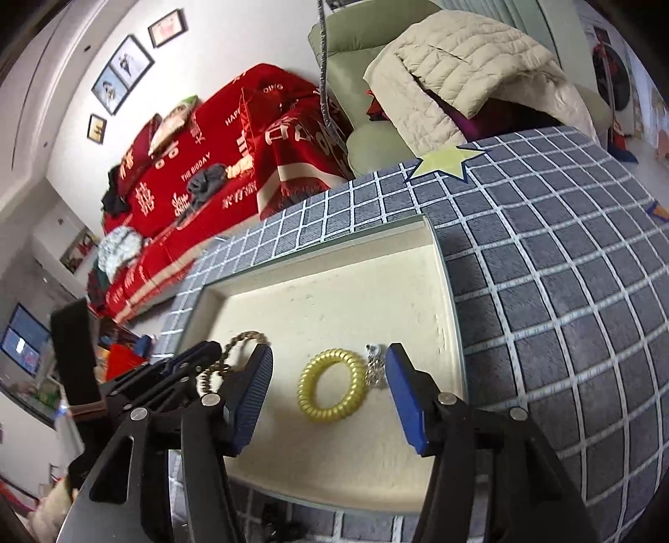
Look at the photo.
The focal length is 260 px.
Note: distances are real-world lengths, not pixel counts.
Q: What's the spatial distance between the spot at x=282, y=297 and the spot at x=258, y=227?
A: Approx. 200 millimetres
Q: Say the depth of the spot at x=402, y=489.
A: Approx. 113 millimetres
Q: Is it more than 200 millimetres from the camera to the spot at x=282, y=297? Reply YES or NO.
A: YES
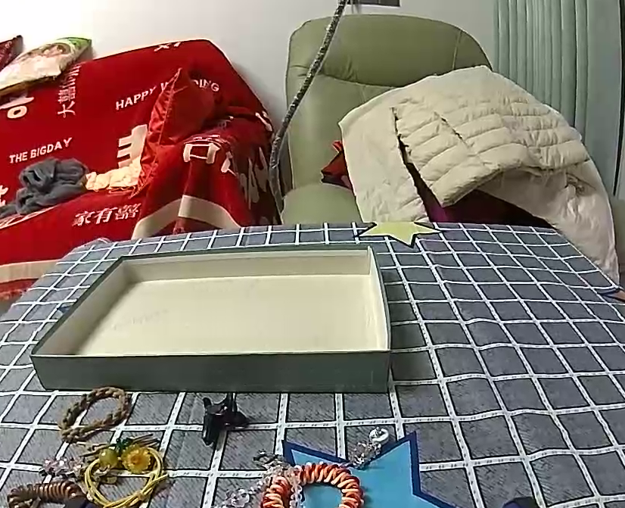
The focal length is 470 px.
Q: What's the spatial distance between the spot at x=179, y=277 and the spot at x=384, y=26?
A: Approx. 1324 millimetres
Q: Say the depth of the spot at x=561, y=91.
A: Approx. 1352 millimetres
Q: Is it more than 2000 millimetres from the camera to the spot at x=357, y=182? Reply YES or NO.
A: NO
